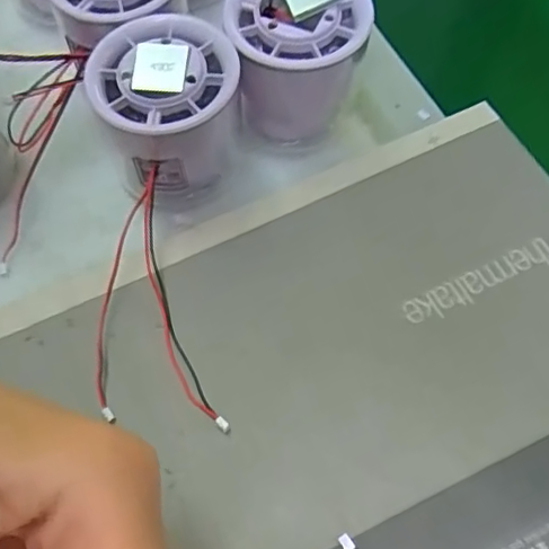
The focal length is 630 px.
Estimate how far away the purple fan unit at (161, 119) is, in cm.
25.7
